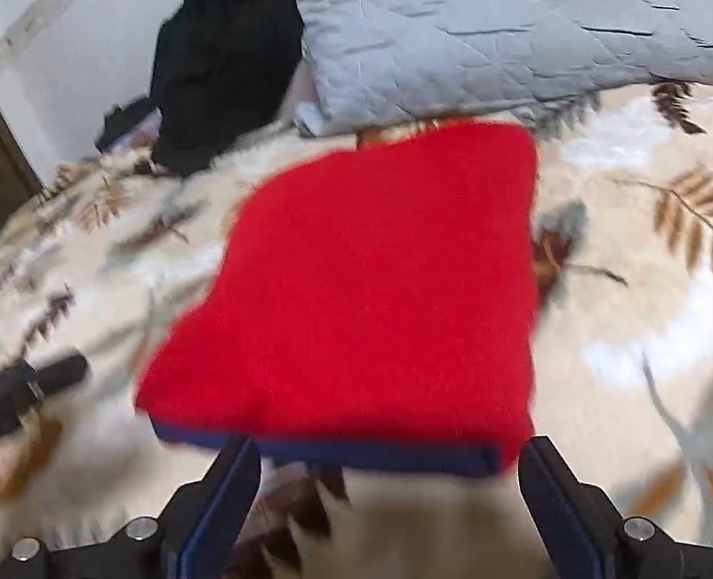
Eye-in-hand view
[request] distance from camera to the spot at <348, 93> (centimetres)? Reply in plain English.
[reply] About 42.0 centimetres from the camera.
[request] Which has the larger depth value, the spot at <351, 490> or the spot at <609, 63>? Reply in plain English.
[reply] The spot at <609, 63> is further away.
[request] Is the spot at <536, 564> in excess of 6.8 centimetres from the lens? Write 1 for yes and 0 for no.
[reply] 1
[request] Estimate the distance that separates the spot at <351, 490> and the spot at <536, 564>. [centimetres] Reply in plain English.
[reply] approx 8.5 centimetres
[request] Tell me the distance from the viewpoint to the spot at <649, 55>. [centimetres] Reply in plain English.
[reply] Maybe 32.9 centimetres.
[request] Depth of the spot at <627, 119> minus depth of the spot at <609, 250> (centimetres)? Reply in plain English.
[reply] The spot at <627, 119> is 8.7 centimetres farther back.
